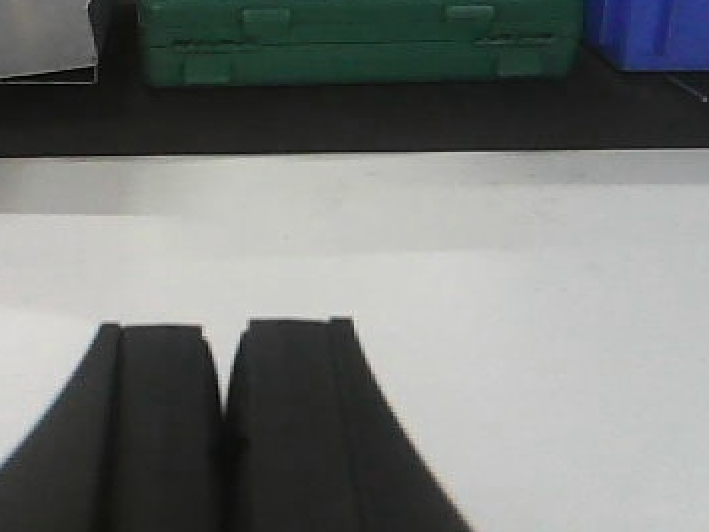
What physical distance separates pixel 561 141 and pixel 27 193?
40.0cm

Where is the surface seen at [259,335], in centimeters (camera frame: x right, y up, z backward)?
(-1.1, -0.8, -11.5)

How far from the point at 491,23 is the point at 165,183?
280mm

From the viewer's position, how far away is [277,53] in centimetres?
73.2

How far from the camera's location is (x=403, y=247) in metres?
0.623

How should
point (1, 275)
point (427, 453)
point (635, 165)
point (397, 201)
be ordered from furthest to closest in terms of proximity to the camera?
point (635, 165)
point (397, 201)
point (1, 275)
point (427, 453)

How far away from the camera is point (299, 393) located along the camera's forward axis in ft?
0.342

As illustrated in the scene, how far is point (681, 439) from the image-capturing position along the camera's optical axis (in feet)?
1.589

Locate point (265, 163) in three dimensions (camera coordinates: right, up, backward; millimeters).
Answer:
(-64, 75, -718)

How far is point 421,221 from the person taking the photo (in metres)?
0.655

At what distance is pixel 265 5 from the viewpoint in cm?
71.7

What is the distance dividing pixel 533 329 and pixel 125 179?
0.978ft

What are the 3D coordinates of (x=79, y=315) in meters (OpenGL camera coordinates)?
(-0.149, -0.028, -0.531)

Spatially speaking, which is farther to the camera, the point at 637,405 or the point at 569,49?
the point at 569,49

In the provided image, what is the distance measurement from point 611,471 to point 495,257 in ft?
0.614

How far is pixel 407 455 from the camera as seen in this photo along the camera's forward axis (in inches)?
3.87

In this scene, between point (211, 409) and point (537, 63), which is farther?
point (537, 63)

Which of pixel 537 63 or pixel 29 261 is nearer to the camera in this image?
pixel 29 261

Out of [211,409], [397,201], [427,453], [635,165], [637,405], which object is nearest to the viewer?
[211,409]

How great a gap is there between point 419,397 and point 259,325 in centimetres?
38.2

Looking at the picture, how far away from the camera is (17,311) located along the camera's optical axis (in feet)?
1.739

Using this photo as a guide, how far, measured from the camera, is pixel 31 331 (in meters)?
0.514
